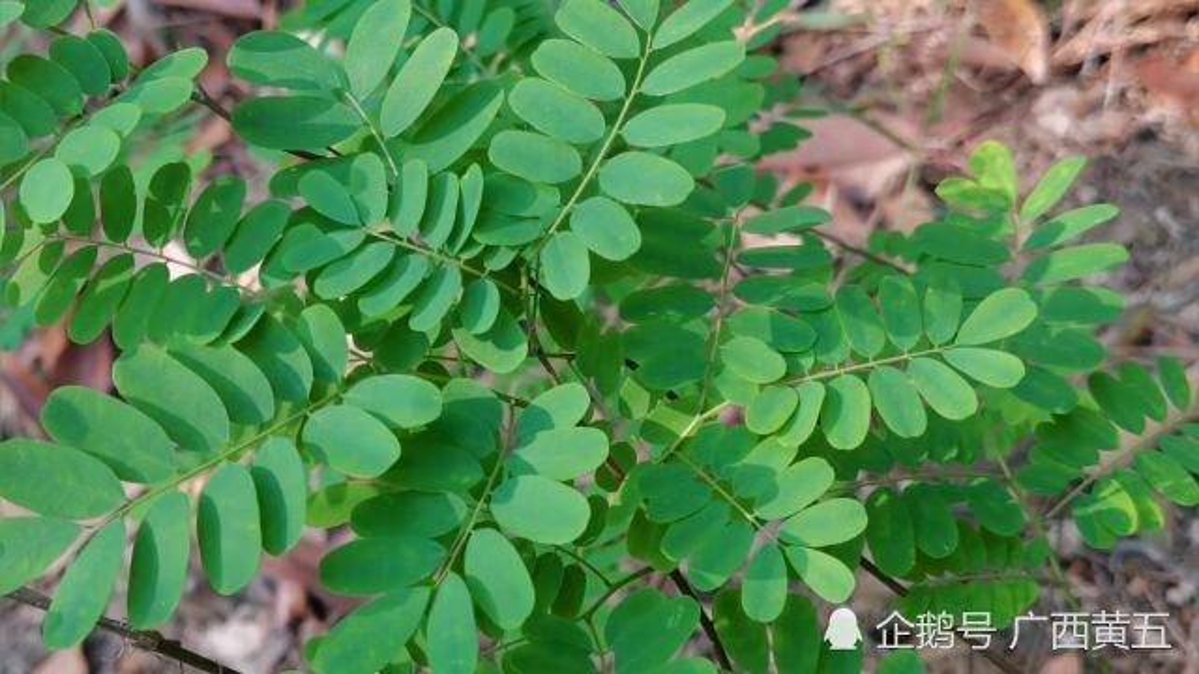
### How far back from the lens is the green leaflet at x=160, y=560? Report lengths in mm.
319 millimeters.

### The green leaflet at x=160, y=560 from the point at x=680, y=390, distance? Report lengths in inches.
4.6 inches.

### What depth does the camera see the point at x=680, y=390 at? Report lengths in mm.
384 millimeters.

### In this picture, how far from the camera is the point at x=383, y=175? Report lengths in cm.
35.3 centimeters.

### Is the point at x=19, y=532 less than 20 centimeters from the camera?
No.

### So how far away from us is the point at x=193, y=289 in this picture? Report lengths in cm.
36.2 centimeters.

